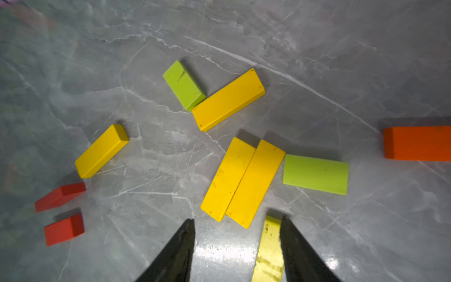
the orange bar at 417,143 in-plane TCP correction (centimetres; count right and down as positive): 16.8, -2.0
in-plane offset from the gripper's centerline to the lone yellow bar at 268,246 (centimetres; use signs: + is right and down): 3.8, 8.3
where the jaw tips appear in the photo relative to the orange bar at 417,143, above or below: below
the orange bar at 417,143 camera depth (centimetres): 14.3
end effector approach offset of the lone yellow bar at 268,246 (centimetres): 4.0
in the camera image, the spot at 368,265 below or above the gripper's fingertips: below
